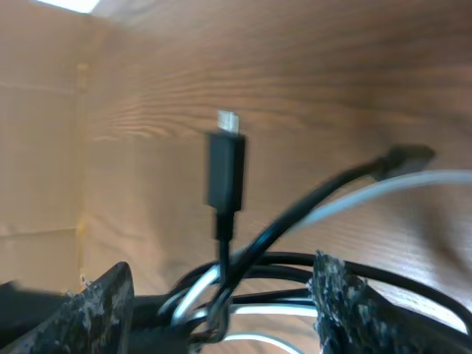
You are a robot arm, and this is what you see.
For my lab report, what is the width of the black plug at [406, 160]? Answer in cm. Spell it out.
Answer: two centimetres
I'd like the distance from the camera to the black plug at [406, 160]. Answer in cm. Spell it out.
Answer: twenty-two centimetres
